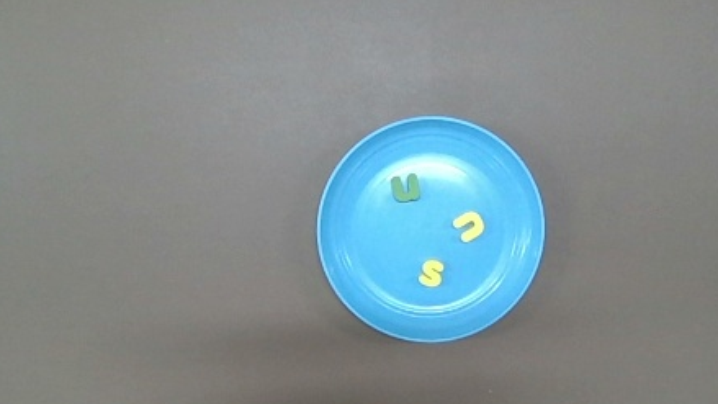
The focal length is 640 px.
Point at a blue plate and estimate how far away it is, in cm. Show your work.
Location: (432, 205)
Edge pixels: (318, 228), (543, 228)
Apparent size = 543 - 318 = 225 px
Actual size: about 19.7 cm
Depth = focal length * actual size / apparent size = 640 * 19.7 / 225 = 56.0 cm
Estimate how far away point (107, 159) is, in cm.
57.0
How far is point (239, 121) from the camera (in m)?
0.566
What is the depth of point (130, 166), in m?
0.571
